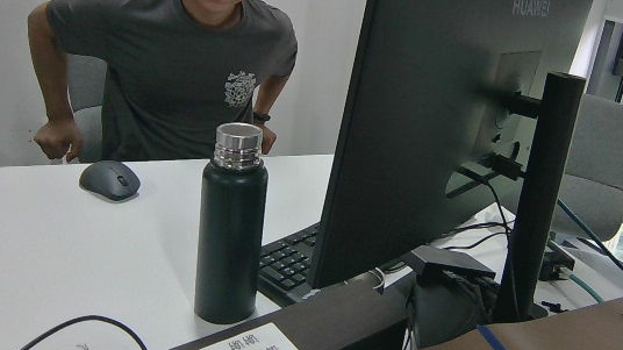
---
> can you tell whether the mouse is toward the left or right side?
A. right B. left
B
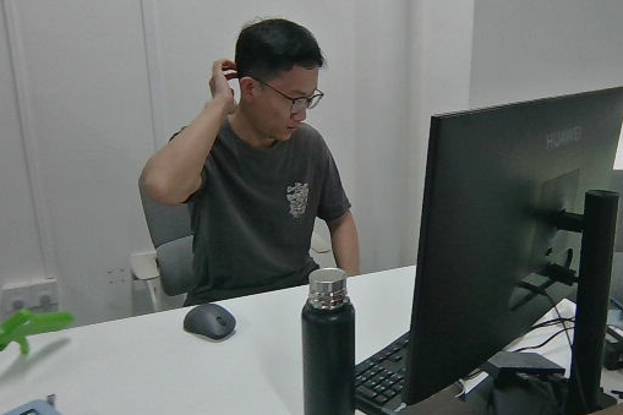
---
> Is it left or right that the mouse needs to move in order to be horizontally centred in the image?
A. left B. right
B
